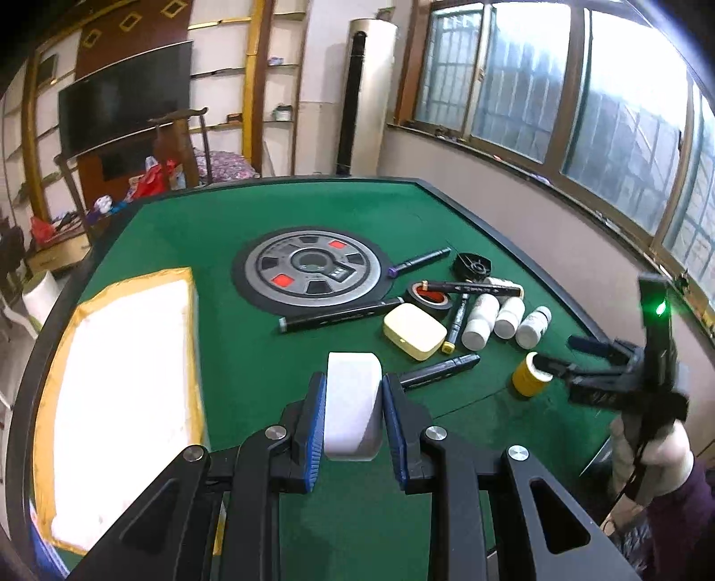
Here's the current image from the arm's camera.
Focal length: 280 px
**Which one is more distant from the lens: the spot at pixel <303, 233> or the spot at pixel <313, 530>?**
the spot at pixel <303, 233>

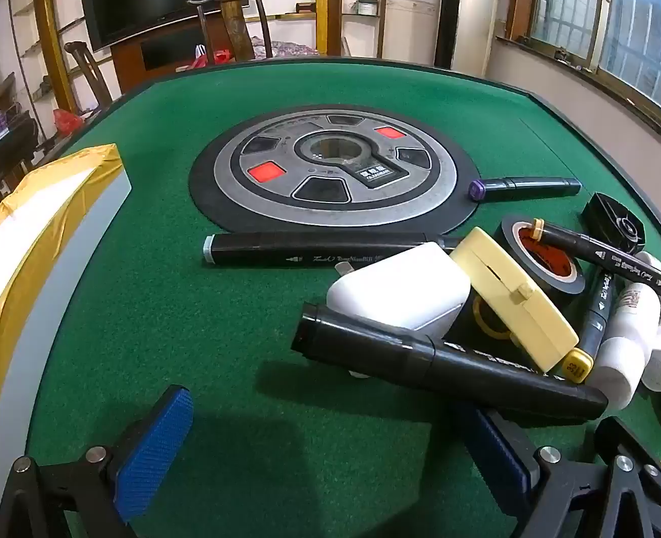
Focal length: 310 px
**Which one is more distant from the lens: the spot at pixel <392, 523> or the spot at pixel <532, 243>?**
the spot at pixel <532, 243>

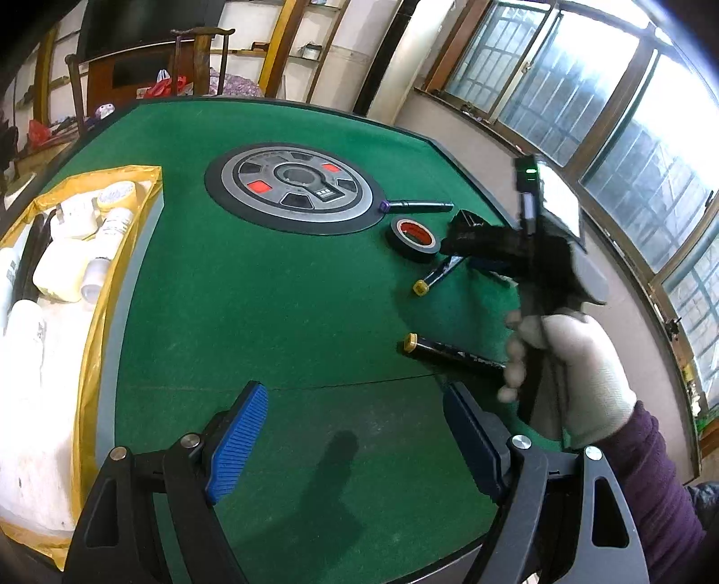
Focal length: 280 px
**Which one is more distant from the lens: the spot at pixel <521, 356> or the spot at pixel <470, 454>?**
the spot at pixel <521, 356>

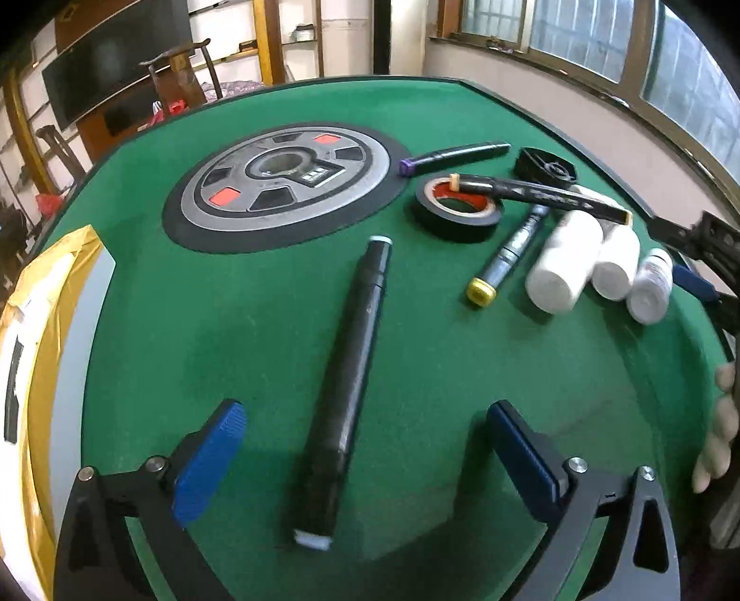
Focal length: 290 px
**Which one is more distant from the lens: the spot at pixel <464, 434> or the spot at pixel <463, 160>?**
the spot at pixel <463, 160>

